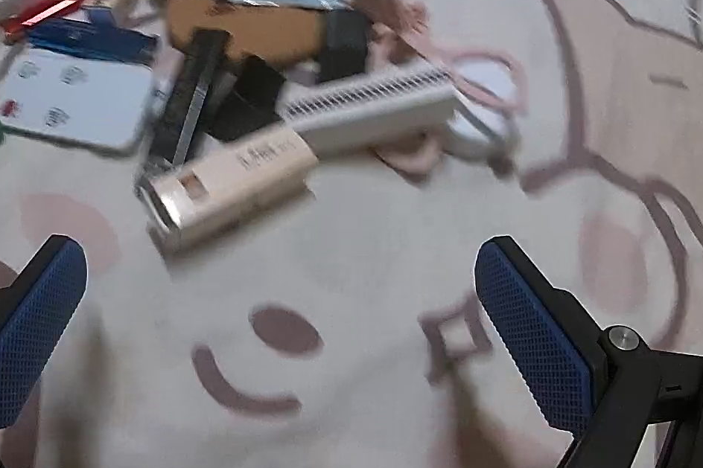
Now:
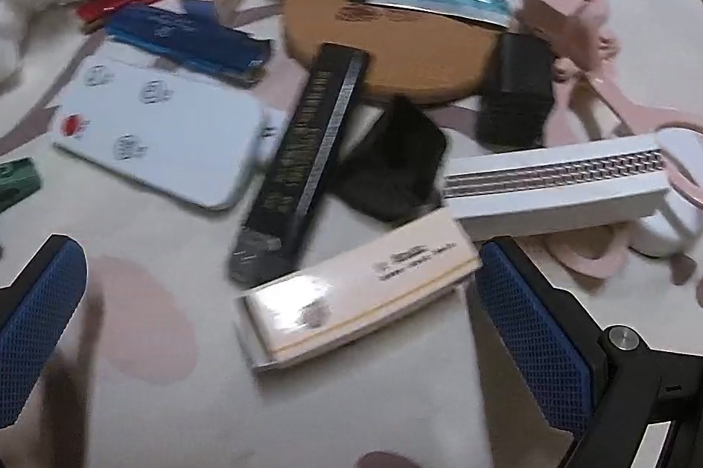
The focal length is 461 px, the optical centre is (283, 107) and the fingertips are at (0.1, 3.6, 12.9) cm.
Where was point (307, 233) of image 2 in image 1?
[191, 158]
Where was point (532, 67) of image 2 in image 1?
[349, 29]
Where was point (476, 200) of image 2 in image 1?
[306, 116]
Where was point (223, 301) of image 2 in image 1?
[135, 213]
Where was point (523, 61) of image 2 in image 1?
[342, 26]
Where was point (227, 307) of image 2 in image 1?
[139, 216]
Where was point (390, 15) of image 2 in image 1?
[247, 9]
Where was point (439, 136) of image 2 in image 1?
[277, 76]
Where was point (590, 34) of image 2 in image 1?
[397, 4]
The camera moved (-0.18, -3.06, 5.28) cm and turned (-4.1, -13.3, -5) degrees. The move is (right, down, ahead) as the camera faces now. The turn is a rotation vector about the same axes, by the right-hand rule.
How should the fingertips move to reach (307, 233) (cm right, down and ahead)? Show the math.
Same point in image 1: (191, 158)
Lens distortion: small
With the camera's turn undone = (191, 158) rotated by (4.1, 13.3, 5) degrees = (297, 121)
Shift in y = 121 - 233 = -112 px
Pixels from centre = 121 - 107 = 14 px
Depth = (focal length * move down - pixels from centre * move ahead) / shift = (461 * (-3.06) - 14 * 5.28) / (-112) = (-1410.66 - 73.92) / (-112) = -1484.58 / (-112) = 13.3 cm
Right of the camera = (x - centre x) * depth / focal length = (307 - 283) * 13.3 / 461 = 0.7 cm
Down from the camera = (y - centre y) * depth / focal length = (233 - 107) * 13.3 / 461 = 3.6 cm
From the fingertips = (right, down, depth) - fingertips = (0.7, 3.6, 13.3) - (0.1, 3.6, 12.9) = (0.6, 0.0, 0.4) cm
Is that point where the fingertips would close? yes
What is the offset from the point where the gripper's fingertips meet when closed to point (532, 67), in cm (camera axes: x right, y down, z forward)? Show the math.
Same point in image 1: (349, 29)
Lens distortion: significant, but it mostly cancels in the depth
With the camera's turn undone = (349, 29) rotated by (4.1, 13.3, 5) degrees = (475, 0)
Shift in y = 0 - 67 = -67 px
Pixels from centre = 0 - 107 = -107 px
Depth = (focal length * move down - pixels from centre * move ahead) / shift = (461 * (-3.06) - (-107) * 5.28) / (-67) = (-1410.66 - (-564.96)) / (-67) = -845.7 / (-67) = 12.6 cm
Right of the camera ≈ 7.6 cm
Down from the camera ≈ -1.2 cm
From the fingertips = (right, down, depth) - fingertips = (7.6, -1.2, 12.6) - (0.1, 3.6, 12.9) = (7.5, -4.8, -0.3) cm
Is that point where the fingertips would close? no
